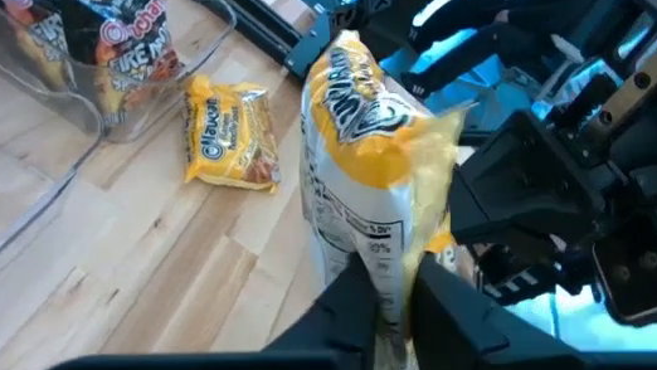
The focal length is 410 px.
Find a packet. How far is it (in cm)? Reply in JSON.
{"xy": [228, 116], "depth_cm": 45.1}
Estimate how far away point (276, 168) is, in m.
0.482
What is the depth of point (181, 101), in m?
0.472
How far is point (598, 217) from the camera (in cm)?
18.3
